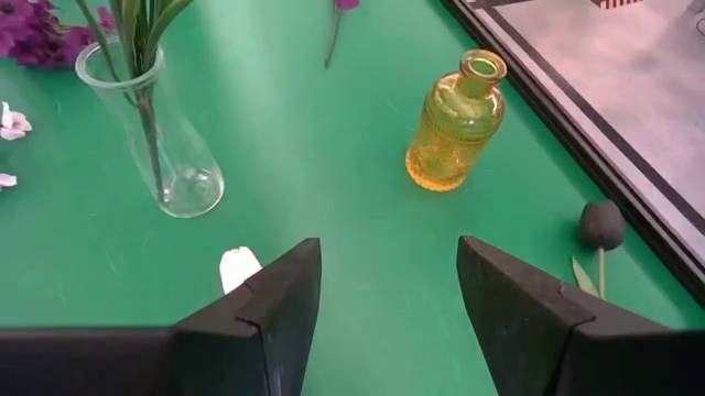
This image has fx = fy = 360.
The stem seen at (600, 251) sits 11.8 inches from the gripper's fingertips.
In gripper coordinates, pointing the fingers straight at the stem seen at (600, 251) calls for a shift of 8.4 inches to the right and 4.1 inches down.
